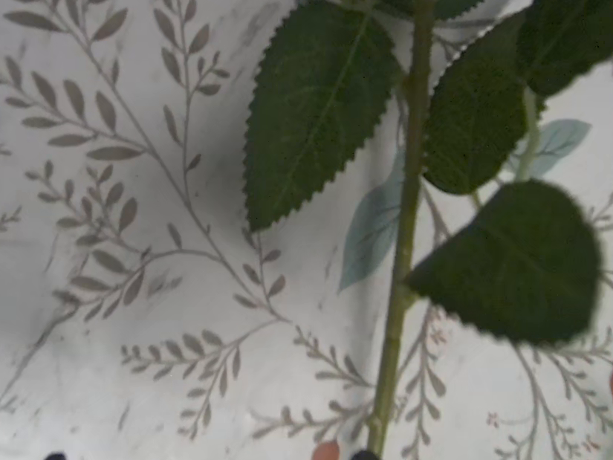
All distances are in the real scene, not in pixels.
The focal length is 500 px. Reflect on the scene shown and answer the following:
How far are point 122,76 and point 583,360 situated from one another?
154 mm

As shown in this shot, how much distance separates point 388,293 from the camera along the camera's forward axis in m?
0.143

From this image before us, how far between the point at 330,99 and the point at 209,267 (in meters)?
0.048

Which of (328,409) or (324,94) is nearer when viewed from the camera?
(324,94)

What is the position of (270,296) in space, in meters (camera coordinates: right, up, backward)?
(-0.010, -0.016, -0.130)

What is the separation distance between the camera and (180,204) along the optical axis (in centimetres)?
11.8

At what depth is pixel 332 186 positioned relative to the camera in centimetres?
13.3

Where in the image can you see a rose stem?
[397, 289]

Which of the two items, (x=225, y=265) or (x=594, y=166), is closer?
(x=225, y=265)

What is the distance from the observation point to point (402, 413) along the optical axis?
14.9 centimetres

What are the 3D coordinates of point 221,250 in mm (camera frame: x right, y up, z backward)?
(-22, -5, -123)

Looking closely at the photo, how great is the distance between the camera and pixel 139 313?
117 mm

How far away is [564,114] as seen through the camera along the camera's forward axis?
159mm

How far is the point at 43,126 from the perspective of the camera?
0.103 m

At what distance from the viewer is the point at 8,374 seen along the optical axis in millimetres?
106

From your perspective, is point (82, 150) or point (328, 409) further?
point (328, 409)

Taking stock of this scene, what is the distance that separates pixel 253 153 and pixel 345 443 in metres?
0.083

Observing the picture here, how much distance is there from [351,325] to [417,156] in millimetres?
44
